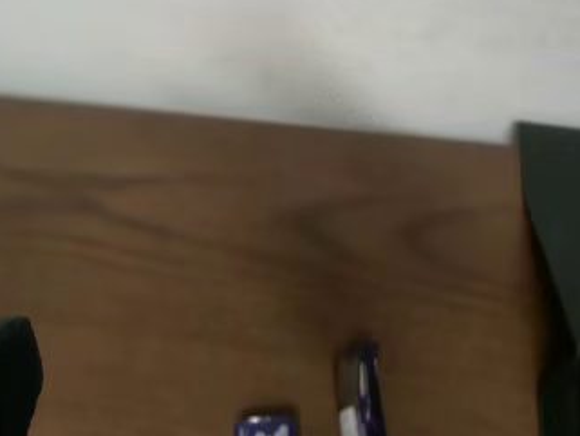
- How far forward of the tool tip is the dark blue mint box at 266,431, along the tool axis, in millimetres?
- Approx. 176 mm
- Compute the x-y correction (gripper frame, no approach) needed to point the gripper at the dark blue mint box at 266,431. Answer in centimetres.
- 2 cm left and 25 cm down
